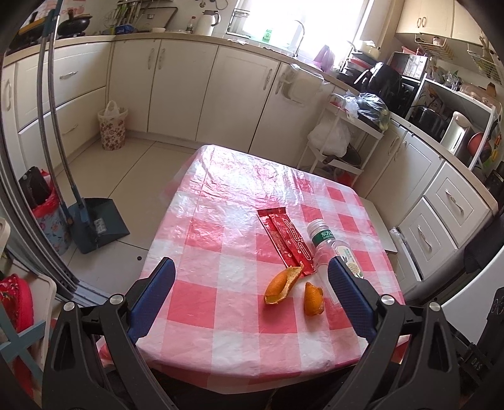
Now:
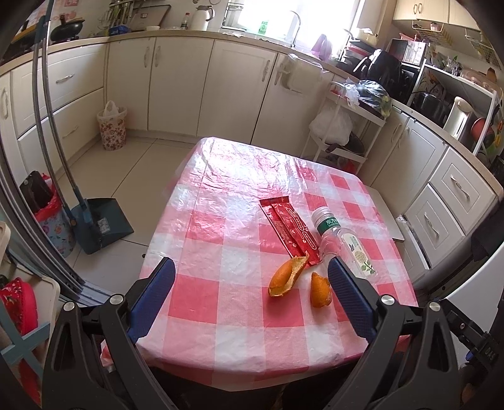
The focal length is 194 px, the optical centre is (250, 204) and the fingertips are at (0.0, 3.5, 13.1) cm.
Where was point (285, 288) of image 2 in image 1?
[280, 296]
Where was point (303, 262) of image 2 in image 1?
[298, 272]
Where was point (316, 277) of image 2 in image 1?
[310, 287]
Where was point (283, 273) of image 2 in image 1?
[279, 282]
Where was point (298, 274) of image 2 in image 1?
[293, 284]
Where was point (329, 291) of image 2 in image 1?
[321, 300]
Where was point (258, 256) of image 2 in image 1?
[255, 265]
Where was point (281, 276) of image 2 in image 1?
[276, 285]
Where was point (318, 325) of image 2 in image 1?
[311, 333]
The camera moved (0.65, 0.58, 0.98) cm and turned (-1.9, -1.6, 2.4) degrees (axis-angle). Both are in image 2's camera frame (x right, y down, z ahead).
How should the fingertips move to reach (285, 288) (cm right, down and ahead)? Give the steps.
In image 1: (280, 296)
Lens distortion: small
Corrected for the turn = (280, 296) rotated by (1.9, 1.6, -2.4) degrees = (289, 287)
Parallax in x = 289 - 285 = 4 px, too small to triangulate
Depth ≈ 22.9 cm
Right of the camera ≈ 4.5 cm
Down from the camera ≈ 10.7 cm
Offset = (right, down, depth) - fingertips = (4.5, 10.7, 22.9) - (0.0, 3.5, 13.1) = (4.5, 7.2, 9.8) cm
Would closing now pinch that exact spot? no
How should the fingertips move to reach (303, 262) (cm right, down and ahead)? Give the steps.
In image 1: (298, 272)
Lens distortion: small
Corrected for the turn = (298, 272) rotated by (1.9, 1.6, -2.4) degrees = (306, 263)
Parallax in x = 306 - 303 = 3 px, too small to triangulate
Depth ≈ 25.8 cm
Right of the camera ≈ 7.5 cm
Down from the camera ≈ 8.1 cm
Offset = (right, down, depth) - fingertips = (7.5, 8.1, 25.8) - (0.0, 3.5, 13.1) = (7.5, 4.6, 12.7) cm
Would closing now pinch that exact spot? no
